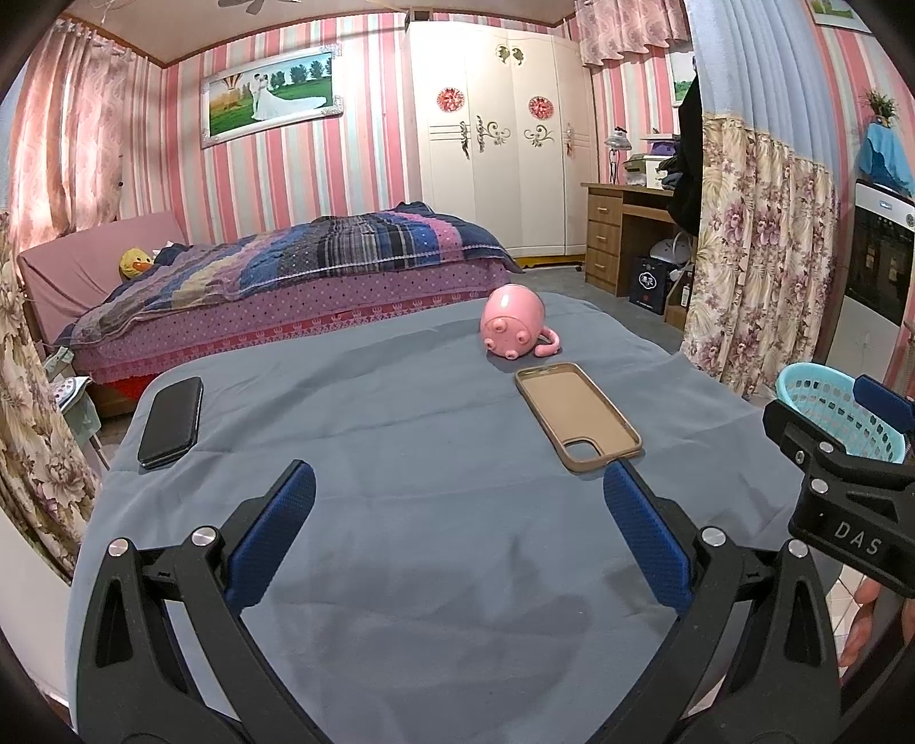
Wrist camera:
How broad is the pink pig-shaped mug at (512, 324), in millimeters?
Roughly 85 mm.
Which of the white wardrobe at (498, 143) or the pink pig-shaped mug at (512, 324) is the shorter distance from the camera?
It looks like the pink pig-shaped mug is nearer.
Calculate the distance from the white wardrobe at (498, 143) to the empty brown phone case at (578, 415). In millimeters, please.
~2682 mm
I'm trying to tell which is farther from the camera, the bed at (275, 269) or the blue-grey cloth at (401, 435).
The bed, by depth.
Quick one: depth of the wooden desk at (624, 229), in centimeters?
I'd say 192.9 cm.
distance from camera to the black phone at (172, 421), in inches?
About 12.0 in.
